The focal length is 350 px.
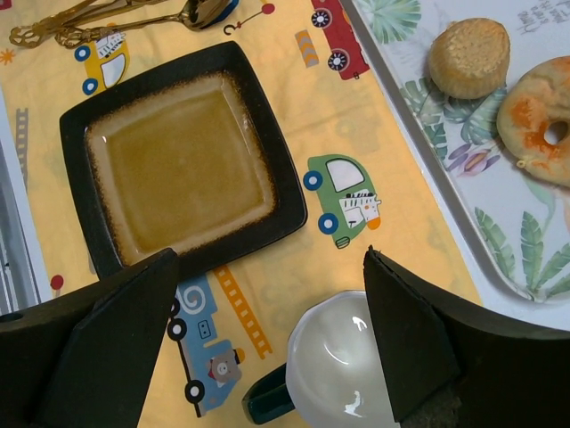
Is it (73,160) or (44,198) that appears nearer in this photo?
(73,160)

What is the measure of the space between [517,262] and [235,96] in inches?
11.35

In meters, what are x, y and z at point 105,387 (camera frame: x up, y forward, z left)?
(-0.044, 0.090, 0.047)

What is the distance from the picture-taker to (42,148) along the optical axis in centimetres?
35.8

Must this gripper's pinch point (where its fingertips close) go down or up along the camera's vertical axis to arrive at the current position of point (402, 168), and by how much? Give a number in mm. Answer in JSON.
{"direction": "up", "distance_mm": 62}

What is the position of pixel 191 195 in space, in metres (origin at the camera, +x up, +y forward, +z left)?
(0.022, 0.326, 0.087)

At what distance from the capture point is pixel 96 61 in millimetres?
368

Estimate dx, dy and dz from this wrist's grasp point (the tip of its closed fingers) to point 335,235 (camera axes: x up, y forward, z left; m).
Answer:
(0.002, 0.163, -0.051)

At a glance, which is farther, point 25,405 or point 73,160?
point 73,160

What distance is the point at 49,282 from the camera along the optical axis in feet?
1.095

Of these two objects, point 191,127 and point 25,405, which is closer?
point 25,405

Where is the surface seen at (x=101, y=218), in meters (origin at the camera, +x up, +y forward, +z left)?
(0.001, 0.314, 0.167)

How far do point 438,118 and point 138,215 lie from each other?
0.292 metres

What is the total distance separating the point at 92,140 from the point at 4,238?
135 millimetres

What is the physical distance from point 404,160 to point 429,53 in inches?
3.81

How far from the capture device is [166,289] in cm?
13.6

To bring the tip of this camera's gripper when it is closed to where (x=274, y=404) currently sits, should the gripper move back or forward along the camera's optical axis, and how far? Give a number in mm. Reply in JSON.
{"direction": "forward", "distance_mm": 56}

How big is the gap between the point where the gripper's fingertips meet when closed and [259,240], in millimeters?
147

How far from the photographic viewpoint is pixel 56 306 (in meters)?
0.085

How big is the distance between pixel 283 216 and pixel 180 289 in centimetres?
11.6

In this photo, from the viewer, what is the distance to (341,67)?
337 millimetres

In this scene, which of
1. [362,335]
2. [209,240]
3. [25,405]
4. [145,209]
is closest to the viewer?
[25,405]

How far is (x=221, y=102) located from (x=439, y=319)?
12.01 inches

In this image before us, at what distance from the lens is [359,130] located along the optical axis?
326mm

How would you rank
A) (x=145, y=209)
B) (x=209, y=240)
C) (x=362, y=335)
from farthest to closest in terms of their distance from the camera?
(x=145, y=209), (x=209, y=240), (x=362, y=335)

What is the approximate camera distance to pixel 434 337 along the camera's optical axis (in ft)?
0.265

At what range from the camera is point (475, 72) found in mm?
278
